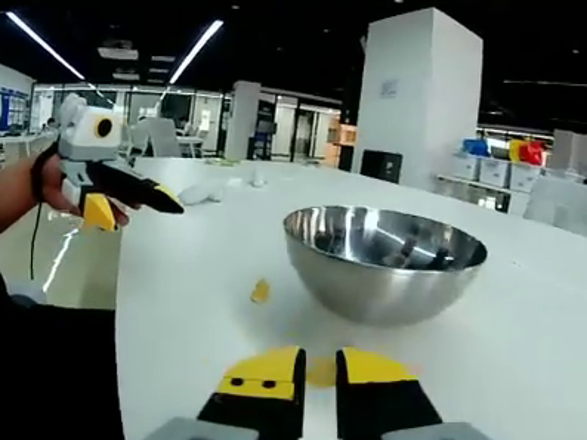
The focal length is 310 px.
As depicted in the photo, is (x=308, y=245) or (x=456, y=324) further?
(x=456, y=324)

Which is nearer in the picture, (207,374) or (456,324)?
(207,374)

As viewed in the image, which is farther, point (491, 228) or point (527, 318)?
point (491, 228)

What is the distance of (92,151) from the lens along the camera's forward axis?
1.050 ft

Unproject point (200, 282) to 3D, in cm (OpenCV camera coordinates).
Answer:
(-10.8, 7.3, 34.6)

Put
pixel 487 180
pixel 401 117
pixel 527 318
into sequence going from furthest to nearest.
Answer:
pixel 401 117, pixel 487 180, pixel 527 318

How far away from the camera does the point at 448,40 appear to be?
2649mm

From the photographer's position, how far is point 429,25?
8.378ft

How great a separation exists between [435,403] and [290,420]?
17.6 centimetres

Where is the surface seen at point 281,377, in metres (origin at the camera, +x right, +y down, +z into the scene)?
(-0.004, 0.047, 0.084)

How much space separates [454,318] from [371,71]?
3659 millimetres

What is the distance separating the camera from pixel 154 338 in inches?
9.22

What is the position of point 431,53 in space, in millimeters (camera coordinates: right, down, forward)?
(1366, -1675, 2598)

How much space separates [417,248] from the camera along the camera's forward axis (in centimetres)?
31.9

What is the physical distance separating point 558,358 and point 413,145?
3.02 metres

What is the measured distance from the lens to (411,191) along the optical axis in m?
1.30

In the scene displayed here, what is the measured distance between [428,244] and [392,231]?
0.156ft

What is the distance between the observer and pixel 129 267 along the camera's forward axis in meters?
0.35

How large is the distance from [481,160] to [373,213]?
2.58 meters

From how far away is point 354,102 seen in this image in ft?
12.88

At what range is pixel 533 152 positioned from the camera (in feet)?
6.08

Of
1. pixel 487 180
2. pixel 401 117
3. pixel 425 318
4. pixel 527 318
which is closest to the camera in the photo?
pixel 425 318

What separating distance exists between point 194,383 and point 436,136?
323.6cm
